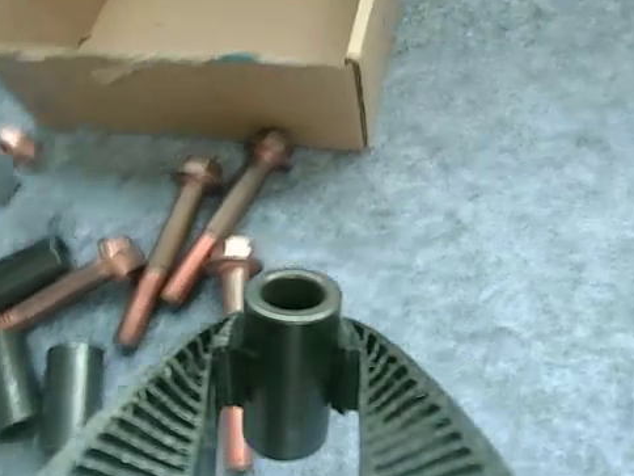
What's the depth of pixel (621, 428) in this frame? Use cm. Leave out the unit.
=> 17.1
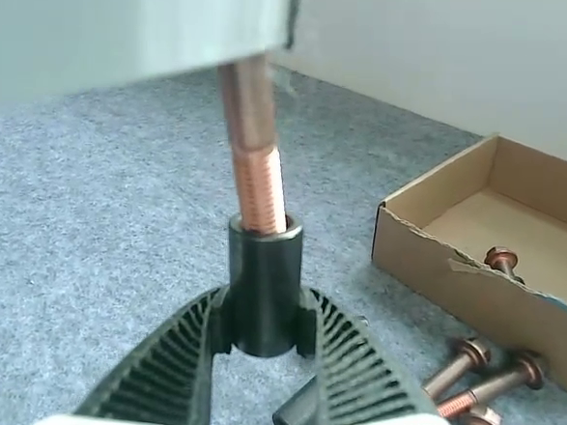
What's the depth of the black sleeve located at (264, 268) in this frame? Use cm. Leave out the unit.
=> 10.3
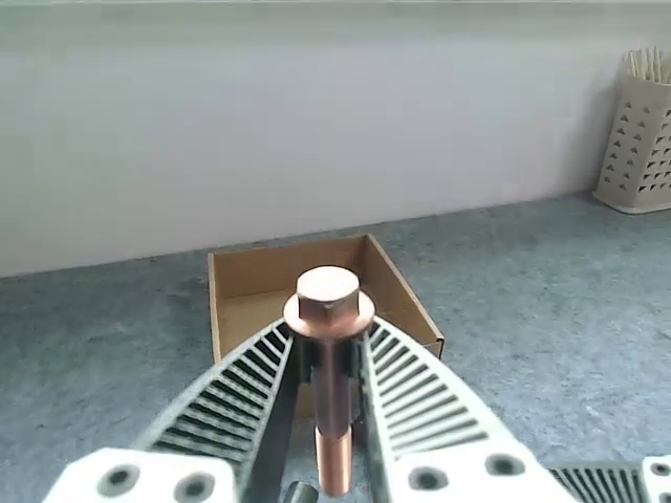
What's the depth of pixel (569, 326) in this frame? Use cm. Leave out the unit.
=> 41.4
